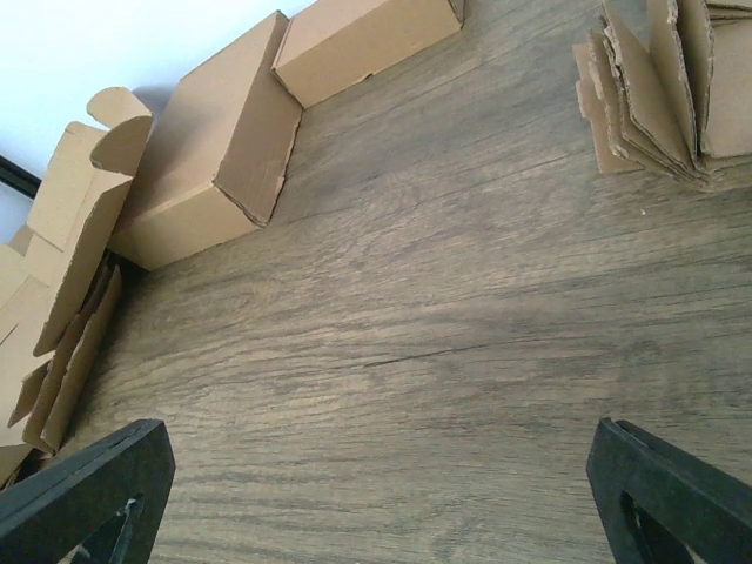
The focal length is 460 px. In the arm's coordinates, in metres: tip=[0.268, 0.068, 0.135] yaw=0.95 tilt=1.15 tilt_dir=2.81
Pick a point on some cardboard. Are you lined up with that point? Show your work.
Cardboard: at (730, 114)
Where the gripper would land, going straight down: (552, 527)
Gap right in the image ~ 0.111 m
Gap up in the image ~ 0.134 m
Image right, in the arm's axes = (cos(yaw), sin(yaw)) = (cos(0.95), sin(0.95)) = (0.582, 0.813)
Image up, in the arm's axes = (-sin(yaw), cos(yaw)) = (-0.813, 0.582)
Move = gap right * image right + gap up * image up = 0.111 * (0.582, 0.813) + 0.134 * (-0.813, 0.582) = (-0.044, 0.168) m
Goal = tip + move = (0.268, 0.068) + (-0.044, 0.168) = (0.224, 0.236) m
Length of the move = sqrt((-0.044)**2 + 0.168**2) = 0.174 m
Lined up (within 0.02 m)? 0.174 >= 0.02, so no
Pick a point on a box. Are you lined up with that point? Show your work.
Box: at (341, 41)
Where the gripper would land, going straight down: (552, 527)
Gap right in the image ~ -0.090 m
Gap up in the image ~ 0.394 m
Image right, in the arm's axes = (cos(yaw), sin(yaw)) = (cos(0.95), sin(0.95)) = (0.582, 0.813)
Image up, in the arm's axes = (-sin(yaw), cos(yaw)) = (-0.813, 0.582)
Move = gap right * image right + gap up * image up = -0.090 * (0.582, 0.813) + 0.394 * (-0.813, 0.582) = (-0.373, 0.156) m
Goal = tip + move = (0.268, 0.068) + (-0.373, 0.156) = (-0.105, 0.224) m
Length of the move = sqrt((-0.373)**2 + 0.156**2) = 0.404 m
Lined up (within 0.02 m)? 0.404 >= 0.02, so no
